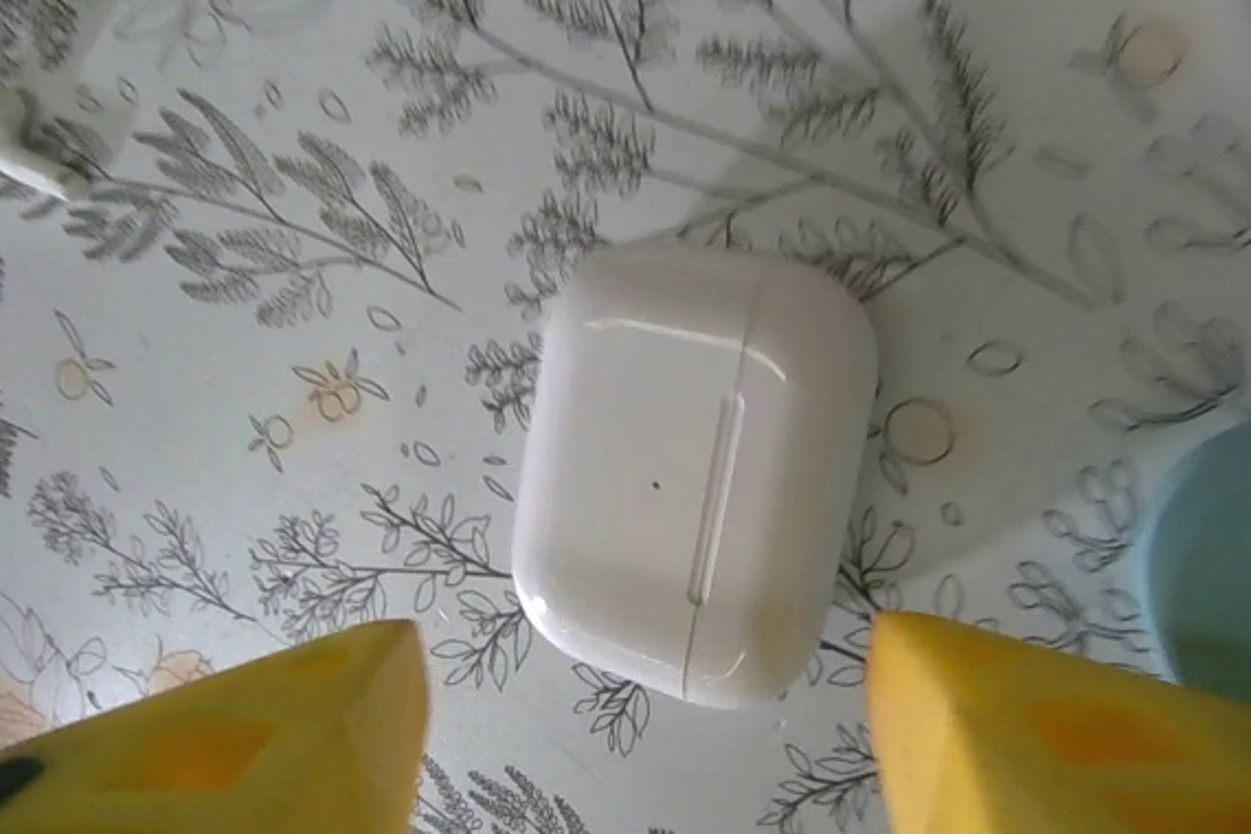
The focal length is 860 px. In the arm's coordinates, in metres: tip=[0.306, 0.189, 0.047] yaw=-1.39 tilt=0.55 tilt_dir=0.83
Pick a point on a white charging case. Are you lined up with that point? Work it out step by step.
White charging case: at (696, 468)
Where the gripper would land: (685, 619)
Offset right in the image ≈ 0.002 m
Offset up in the image ≈ 0.019 m
Image right, in the arm's axes = (cos(yaw), sin(yaw)) = (cos(-1.39), sin(-1.39)) = (0.180, -0.984)
Image up, in the arm's axes = (-sin(yaw), cos(yaw)) = (0.984, 0.180)
Move = offset right * image right + offset up * image up = 0.002 * (0.180, -0.984) + 0.019 * (0.984, 0.180) = (0.019, 0.001) m
Goal = tip + move = (0.306, 0.189) + (0.019, 0.001) = (0.325, 0.190) m
Distance to move = sqrt(0.019^2 + 0.001^2) = 0.019 m
Lined up (within 0.02 m)? 0.019 < 0.02, so yes
